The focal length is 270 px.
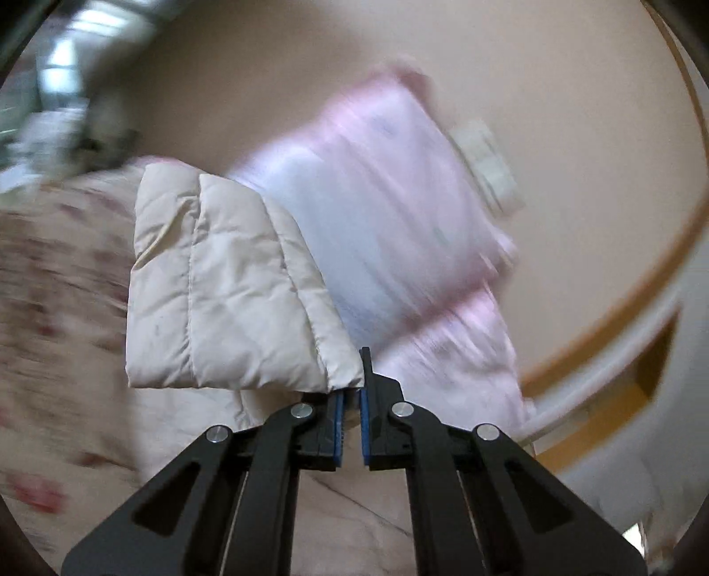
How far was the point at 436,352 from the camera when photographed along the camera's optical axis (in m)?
0.502

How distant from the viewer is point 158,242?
0.087 m

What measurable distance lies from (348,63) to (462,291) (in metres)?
0.494

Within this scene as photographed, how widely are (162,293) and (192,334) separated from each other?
2.0 centimetres

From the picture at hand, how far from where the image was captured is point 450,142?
17.60 inches

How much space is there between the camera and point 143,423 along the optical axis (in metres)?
0.157

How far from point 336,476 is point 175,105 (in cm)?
75.5

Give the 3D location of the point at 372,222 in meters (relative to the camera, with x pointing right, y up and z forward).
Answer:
(0.029, 0.097, 0.398)

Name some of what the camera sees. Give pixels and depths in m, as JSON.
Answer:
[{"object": "switch plate", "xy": [485, 159], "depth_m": 0.455}]

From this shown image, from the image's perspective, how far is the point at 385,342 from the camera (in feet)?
1.583

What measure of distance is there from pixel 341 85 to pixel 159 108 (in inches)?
16.62

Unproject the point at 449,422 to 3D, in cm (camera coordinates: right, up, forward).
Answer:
(20.9, -29.2, 51.5)

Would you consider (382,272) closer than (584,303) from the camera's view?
Yes

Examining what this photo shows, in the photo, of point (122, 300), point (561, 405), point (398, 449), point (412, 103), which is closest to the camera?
point (398, 449)

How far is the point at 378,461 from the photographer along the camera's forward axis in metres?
0.063

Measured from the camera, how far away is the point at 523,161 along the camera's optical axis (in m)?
0.449

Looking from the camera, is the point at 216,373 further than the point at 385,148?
No

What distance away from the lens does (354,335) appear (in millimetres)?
450
